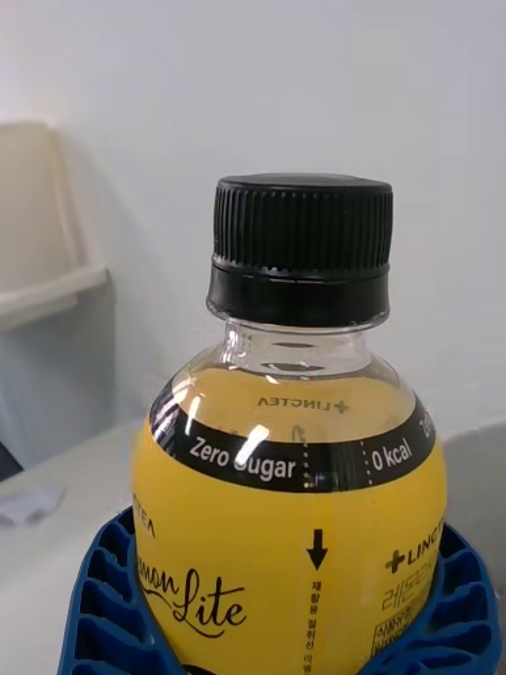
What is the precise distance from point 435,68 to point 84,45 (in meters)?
0.43

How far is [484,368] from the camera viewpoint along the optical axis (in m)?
0.39

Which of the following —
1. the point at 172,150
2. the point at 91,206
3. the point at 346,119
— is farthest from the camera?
the point at 91,206

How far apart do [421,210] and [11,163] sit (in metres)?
0.57

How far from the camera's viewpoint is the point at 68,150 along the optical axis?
0.69m

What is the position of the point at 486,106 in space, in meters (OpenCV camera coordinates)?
(0.147, -0.145, 0.325)

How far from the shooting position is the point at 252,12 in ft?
1.38

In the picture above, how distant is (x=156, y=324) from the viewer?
2.256ft

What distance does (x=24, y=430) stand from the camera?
1.31 metres

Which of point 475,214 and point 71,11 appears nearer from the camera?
point 475,214

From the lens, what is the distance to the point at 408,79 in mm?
353

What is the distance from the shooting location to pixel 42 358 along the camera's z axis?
104.1cm

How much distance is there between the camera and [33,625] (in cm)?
46.2

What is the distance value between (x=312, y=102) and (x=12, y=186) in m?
0.48

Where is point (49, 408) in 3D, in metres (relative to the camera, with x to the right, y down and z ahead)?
(-0.450, 0.157, 1.123)

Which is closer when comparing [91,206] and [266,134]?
[266,134]

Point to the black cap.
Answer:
(302, 248)

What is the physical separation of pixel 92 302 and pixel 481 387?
59.6 cm
